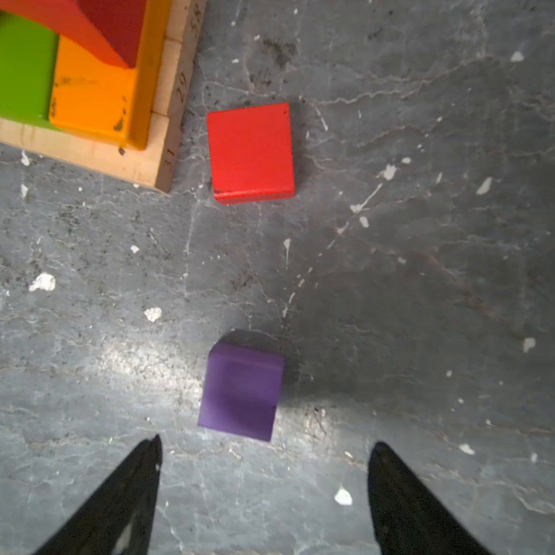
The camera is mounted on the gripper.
If the orange block at (94, 91) and the red cube at (251, 149) are sorted by x with reverse=False, which ends up last, the red cube at (251, 149) or the orange block at (94, 91)?
[1] the orange block [2] the red cube

[2]

To shift a zoomed-in viewing window from the orange block at (94, 91) over to the red cube at (251, 149), would the window move right or left?
[1] right [2] left

[1]

Discarding the one that sits lower in the picture, which of the red cube at (251, 149) or the purple cube at (240, 389) is kept?
[1] the red cube [2] the purple cube

[1]

